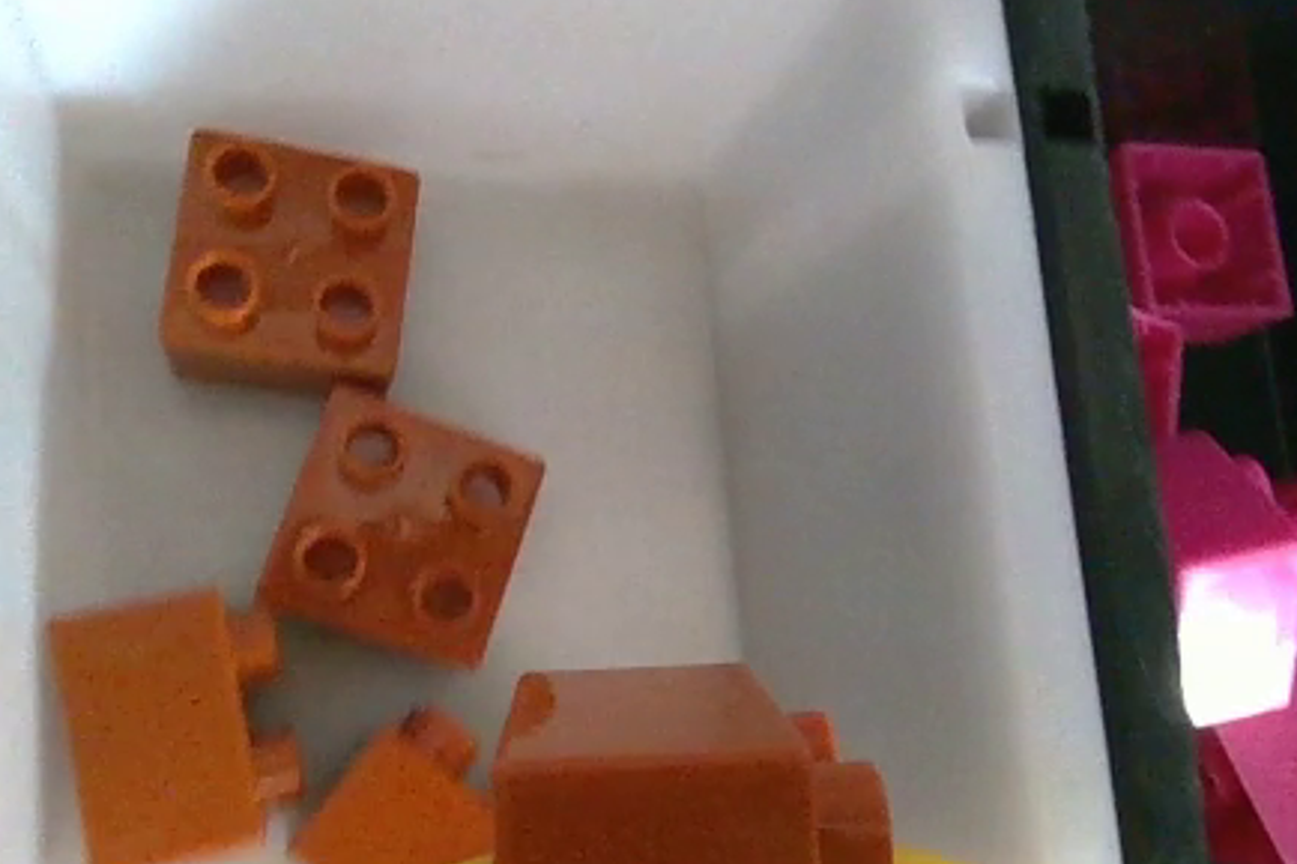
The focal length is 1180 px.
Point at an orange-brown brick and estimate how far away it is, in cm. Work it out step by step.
Pixel: (288, 276)
Opposite edges: (175, 251), (406, 280)
Apparent span = √((406 − 175)² + (280 − 251)²) = 233 px
Physical span ≈ 3.1 cm
Distance = focal length × physical span ÷ apparent span = 1180 × 3.1 ÷ 233 = 15.7 cm
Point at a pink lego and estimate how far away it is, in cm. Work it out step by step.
Pixel: (1190, 207)
Opposite edges: (1185, 146), (1217, 338)
Apparent span = √((1217 − 1185)² + (338 − 146)²) = 195 px
Physical span ≈ 3.5 cm
Distance = focal length × physical span ÷ apparent span = 1180 × 3.5 ÷ 195 = 21.2 cm
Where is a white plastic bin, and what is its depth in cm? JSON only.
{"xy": [679, 52], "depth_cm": 16.1}
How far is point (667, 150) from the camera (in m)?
0.192
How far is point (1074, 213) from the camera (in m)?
0.134
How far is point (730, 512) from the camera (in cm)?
19.8
